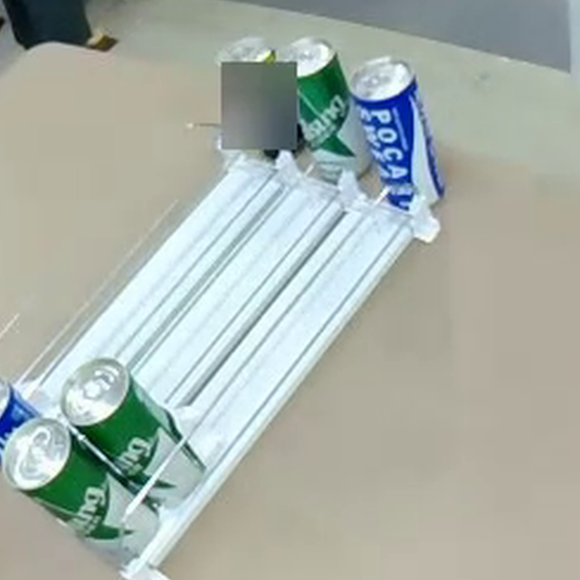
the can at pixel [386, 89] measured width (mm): 52
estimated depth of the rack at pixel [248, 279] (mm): 745
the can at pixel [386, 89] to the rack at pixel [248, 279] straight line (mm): 206
